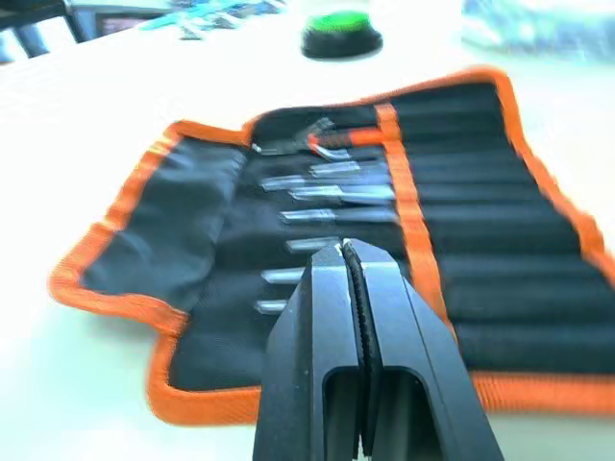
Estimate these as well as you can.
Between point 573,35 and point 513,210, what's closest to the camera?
Point 513,210
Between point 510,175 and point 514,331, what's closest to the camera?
Point 514,331
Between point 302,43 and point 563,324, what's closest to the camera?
Point 563,324
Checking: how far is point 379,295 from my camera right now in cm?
About 7 cm
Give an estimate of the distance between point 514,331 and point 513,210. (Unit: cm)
About 7 cm
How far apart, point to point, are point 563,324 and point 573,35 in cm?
About 27 cm
